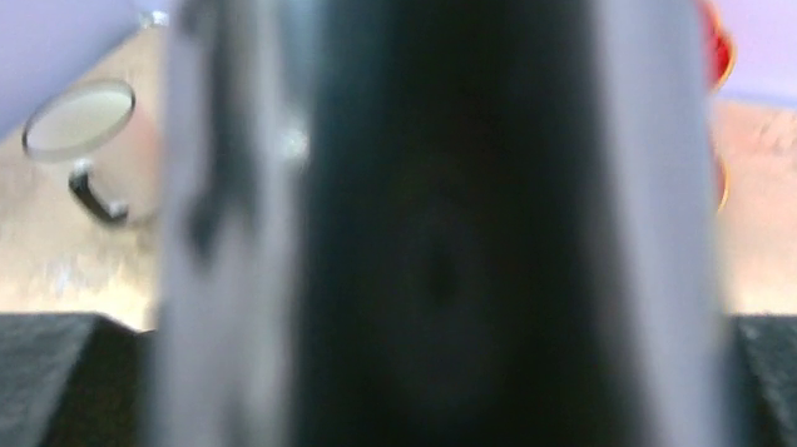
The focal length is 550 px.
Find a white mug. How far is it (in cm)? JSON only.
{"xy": [89, 122], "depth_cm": 46.6}
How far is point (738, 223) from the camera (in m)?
0.409
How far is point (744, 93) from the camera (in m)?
0.520
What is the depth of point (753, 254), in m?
0.388
